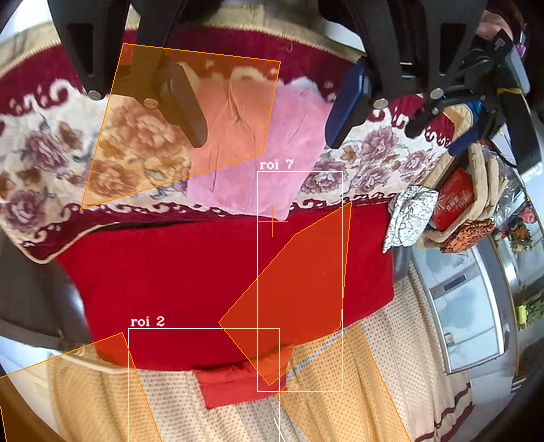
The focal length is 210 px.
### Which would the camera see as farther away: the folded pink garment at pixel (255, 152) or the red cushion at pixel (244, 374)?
The red cushion.

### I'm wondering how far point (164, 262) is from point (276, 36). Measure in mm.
~598mm.

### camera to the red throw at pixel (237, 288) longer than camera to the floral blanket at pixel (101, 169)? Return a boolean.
True

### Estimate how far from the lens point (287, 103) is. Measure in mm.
~239mm.

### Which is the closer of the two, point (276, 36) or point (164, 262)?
Point (276, 36).

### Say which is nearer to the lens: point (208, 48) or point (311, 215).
Point (208, 48).

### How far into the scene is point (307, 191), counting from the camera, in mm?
~568mm.

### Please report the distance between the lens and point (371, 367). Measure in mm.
~763mm.

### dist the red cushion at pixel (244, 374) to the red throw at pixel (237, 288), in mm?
~357mm.

